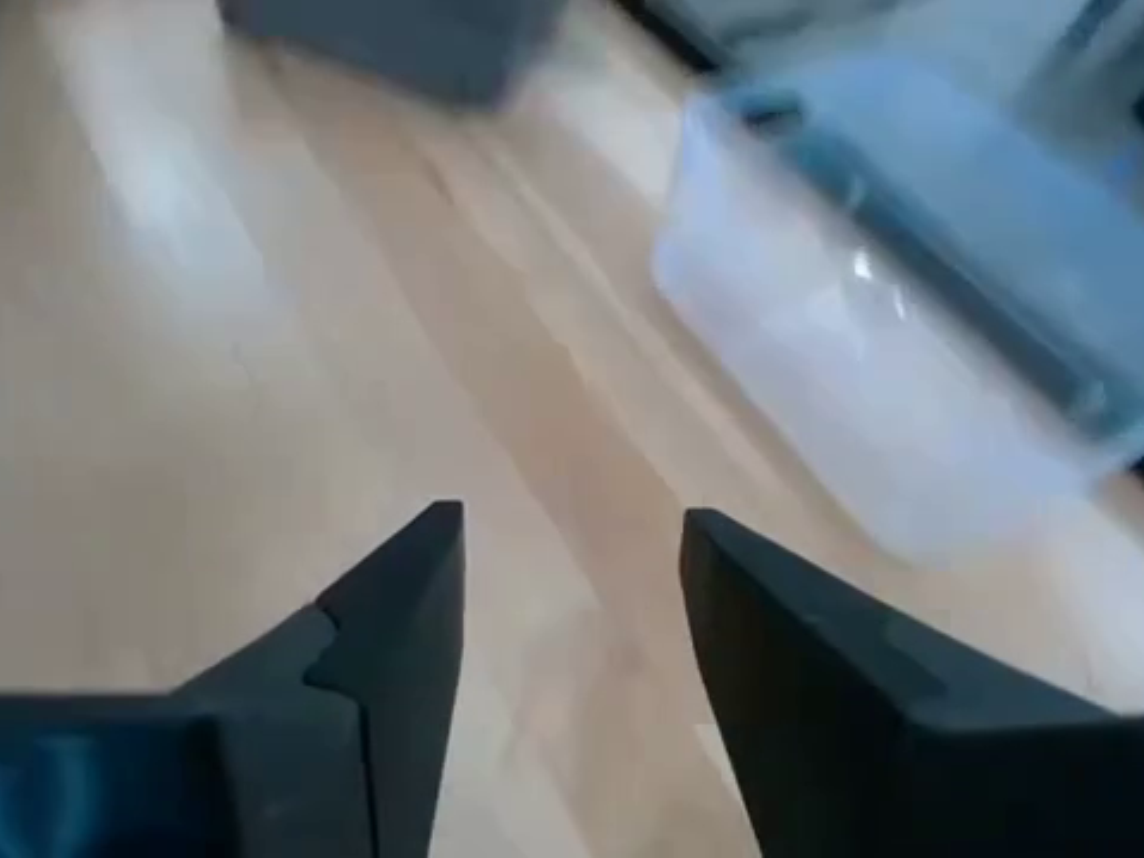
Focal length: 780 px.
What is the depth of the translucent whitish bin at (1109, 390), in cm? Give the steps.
Physical size ≈ 16.1 cm
Opposite edges: (772, 420), (1063, 164)
Size in the image = √((1063 − 772)² + (420 − 164)²) = 388 px
Distance from the camera = focal length × physical size ÷ size in the image = 780 × 16.1 ÷ 388 = 32.4 cm
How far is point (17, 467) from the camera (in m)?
0.26
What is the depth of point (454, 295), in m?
0.34
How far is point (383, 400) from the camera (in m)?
0.30
